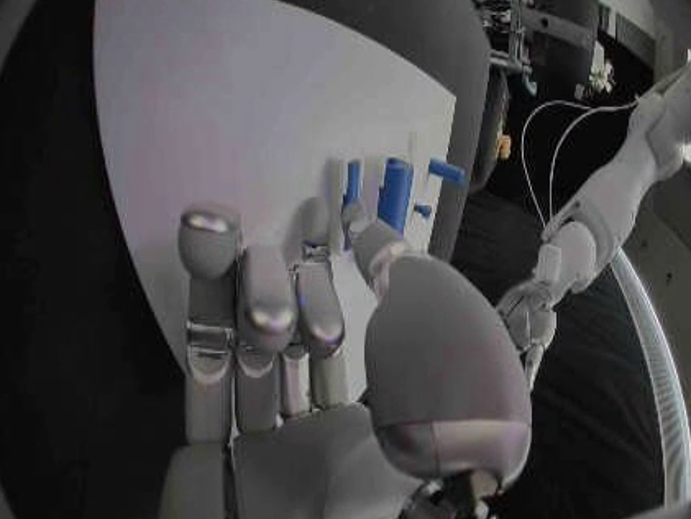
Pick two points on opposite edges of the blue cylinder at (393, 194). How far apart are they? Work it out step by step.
Physical size ≈ 2.2 cm
Opposite edges: (379, 192), (409, 197)
Apparent size = √((409 − 379)² + (197 − 192)²) = 30 px
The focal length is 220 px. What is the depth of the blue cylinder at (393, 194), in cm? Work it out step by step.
Depth = focal length × physical size ÷ apparent size = 220 × 2.2 ÷ 30 = 16.1 cm
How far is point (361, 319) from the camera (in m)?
0.258
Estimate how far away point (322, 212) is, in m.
0.148
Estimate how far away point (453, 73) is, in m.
0.257
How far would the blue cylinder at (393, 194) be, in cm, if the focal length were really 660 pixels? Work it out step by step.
Depth = focal length × physical size ÷ apparent size = 660 × 2.2 ÷ 30 = 48.4 cm
